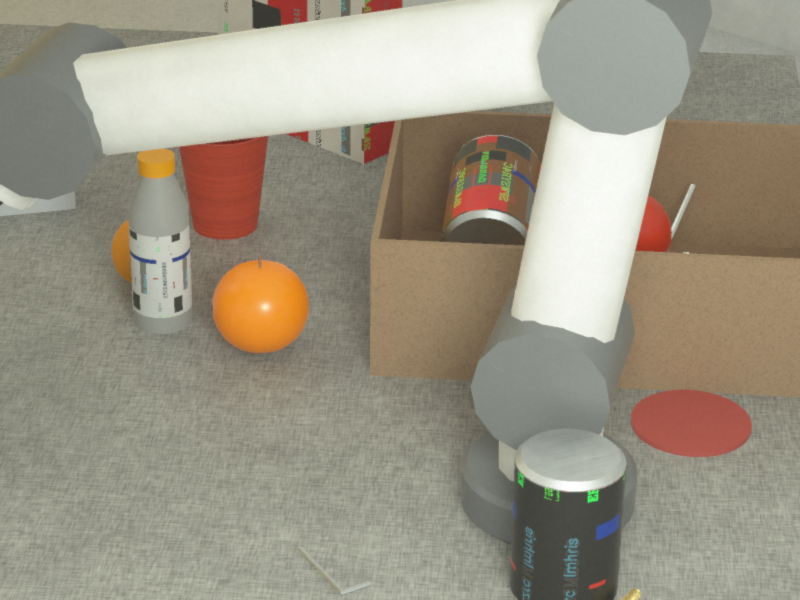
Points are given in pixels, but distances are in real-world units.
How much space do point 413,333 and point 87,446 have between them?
0.272 meters

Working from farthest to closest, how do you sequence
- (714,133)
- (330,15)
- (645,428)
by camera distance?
(330,15), (714,133), (645,428)

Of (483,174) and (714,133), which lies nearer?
(483,174)

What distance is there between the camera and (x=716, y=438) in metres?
1.695

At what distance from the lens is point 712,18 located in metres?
4.948

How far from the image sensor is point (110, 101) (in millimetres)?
1569

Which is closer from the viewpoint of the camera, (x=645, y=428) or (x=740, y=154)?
(x=645, y=428)

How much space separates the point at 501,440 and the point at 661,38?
0.321 metres

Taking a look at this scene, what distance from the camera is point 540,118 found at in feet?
6.361

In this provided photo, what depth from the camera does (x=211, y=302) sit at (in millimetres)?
1885

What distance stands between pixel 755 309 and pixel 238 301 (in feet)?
1.333

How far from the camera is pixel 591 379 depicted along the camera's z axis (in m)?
1.503

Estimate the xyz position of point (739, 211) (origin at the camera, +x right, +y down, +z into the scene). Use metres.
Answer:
(0.300, -0.078, 1.966)

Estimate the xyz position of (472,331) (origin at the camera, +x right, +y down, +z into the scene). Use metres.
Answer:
(0.057, 0.025, 1.754)

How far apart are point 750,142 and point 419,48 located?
55.5 centimetres

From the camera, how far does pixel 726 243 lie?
1982 millimetres

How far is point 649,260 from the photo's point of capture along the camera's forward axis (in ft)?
5.615
